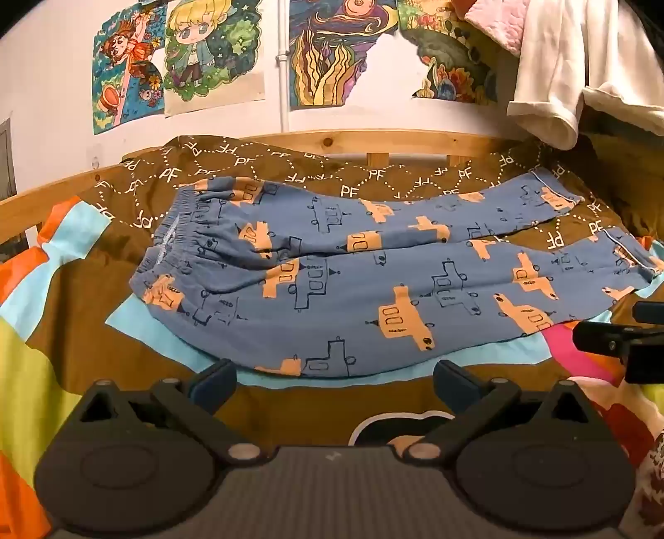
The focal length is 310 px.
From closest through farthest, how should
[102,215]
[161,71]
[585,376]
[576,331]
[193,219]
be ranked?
[576,331], [585,376], [102,215], [193,219], [161,71]

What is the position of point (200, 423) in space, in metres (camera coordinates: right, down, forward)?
(-0.034, 0.034, 0.066)

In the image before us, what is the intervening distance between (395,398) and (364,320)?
0.095m

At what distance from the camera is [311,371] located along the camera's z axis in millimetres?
237

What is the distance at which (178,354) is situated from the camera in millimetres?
224

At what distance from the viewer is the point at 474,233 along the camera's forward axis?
1.234 feet

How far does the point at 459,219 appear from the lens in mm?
403

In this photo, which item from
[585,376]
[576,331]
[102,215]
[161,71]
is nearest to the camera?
[576,331]

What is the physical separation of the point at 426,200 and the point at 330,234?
0.698 feet

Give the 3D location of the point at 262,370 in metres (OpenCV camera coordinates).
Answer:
(-0.057, 0.064, 0.232)

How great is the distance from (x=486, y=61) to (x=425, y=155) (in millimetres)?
350

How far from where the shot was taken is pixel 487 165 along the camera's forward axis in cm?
55.3

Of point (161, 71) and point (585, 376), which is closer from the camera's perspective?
point (585, 376)

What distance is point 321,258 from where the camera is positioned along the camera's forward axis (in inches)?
14.29

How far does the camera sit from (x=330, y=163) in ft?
1.921

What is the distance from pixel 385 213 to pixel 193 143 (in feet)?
1.151

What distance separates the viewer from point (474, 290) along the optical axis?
12.53 inches

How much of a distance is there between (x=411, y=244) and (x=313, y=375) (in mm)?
221

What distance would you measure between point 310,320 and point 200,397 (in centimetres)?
20.3

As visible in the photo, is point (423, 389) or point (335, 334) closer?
point (423, 389)

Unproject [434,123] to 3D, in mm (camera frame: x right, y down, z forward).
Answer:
(243, -402, 644)

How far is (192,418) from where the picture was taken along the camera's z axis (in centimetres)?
6.8
